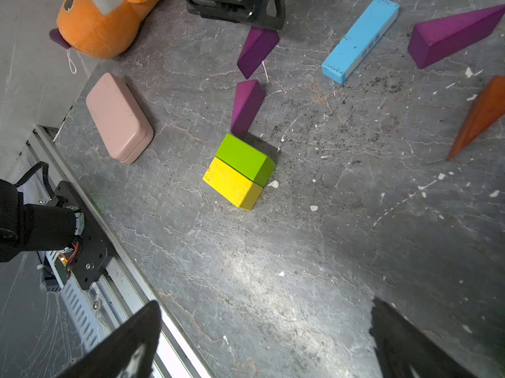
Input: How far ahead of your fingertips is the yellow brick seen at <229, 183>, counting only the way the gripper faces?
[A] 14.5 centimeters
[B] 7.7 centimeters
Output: [A]
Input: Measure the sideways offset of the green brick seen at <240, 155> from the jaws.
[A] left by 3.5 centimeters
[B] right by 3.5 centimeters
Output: [A]
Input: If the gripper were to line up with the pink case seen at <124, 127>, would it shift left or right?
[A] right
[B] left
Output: [B]
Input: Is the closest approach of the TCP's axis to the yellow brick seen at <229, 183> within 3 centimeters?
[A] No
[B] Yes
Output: [A]
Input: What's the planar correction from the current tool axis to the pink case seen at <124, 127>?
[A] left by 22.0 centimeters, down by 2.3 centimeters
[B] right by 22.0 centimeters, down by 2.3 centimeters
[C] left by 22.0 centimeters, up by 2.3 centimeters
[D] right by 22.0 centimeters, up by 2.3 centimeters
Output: [C]
